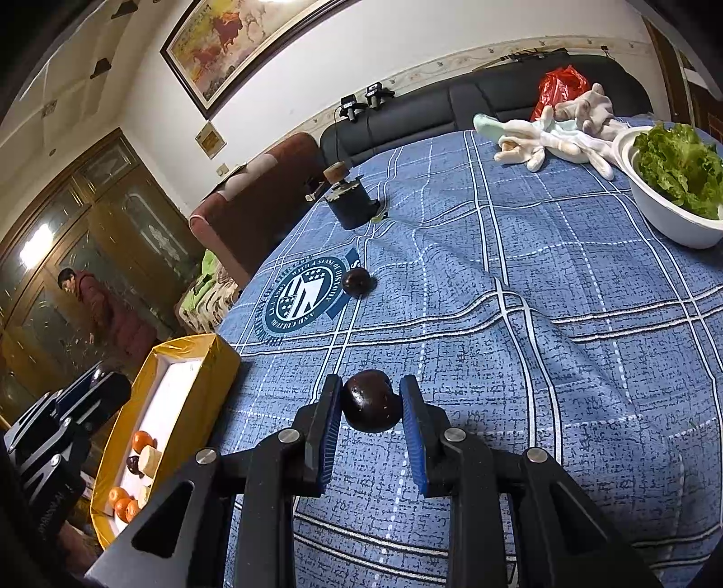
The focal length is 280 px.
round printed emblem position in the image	303,296
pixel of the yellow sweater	No yellow sweater in view.
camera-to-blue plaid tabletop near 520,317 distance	5.4 in.
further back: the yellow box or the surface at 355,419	The yellow box.
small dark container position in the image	350,204
